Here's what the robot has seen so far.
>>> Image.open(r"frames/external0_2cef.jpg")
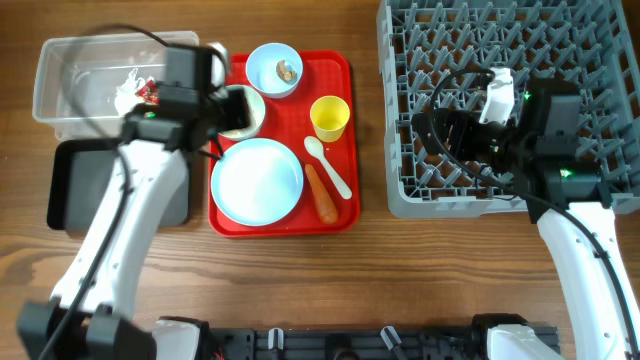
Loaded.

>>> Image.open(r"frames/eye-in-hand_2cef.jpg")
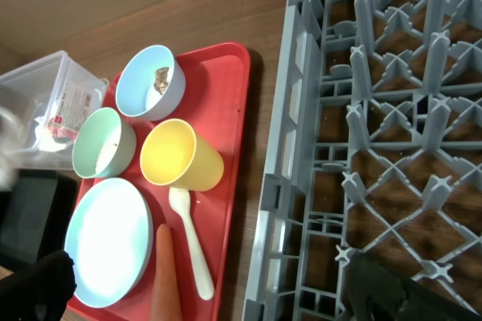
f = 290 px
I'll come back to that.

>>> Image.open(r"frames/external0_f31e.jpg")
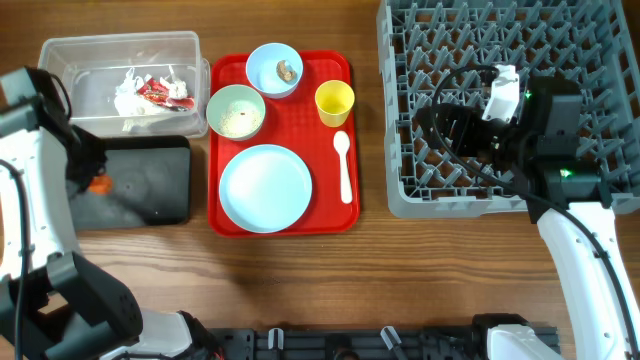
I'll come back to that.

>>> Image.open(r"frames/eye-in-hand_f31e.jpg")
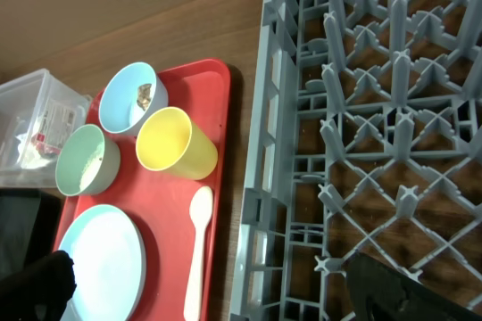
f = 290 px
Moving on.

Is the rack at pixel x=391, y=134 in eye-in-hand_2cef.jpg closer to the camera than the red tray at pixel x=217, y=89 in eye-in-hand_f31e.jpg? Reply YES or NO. YES.
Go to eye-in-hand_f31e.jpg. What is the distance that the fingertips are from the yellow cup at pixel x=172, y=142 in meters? 0.278
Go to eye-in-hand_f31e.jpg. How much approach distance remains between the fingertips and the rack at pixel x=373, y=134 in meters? 0.191
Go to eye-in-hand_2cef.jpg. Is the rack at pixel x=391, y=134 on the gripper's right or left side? right
